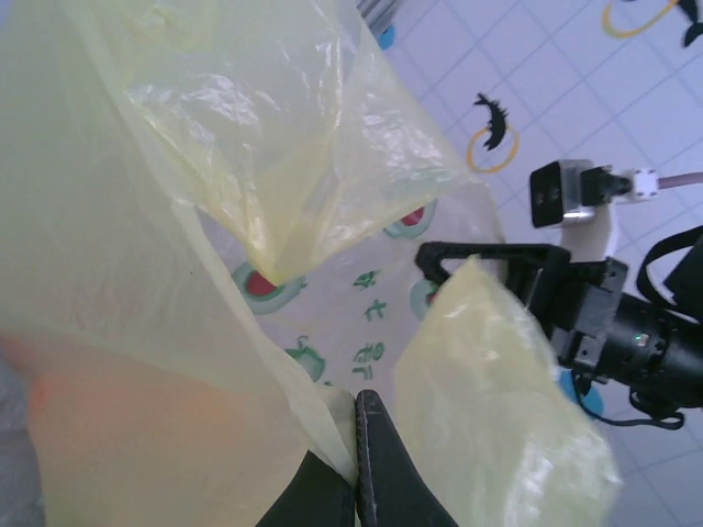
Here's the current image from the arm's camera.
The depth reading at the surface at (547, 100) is 60.6 cm.
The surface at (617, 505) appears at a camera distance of 64.9 cm.
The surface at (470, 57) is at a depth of 64.2 cm.
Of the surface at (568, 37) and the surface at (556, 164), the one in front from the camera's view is the surface at (556, 164).
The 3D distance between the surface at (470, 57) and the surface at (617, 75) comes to 20.0 cm.
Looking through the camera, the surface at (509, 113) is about 63.1 cm away.
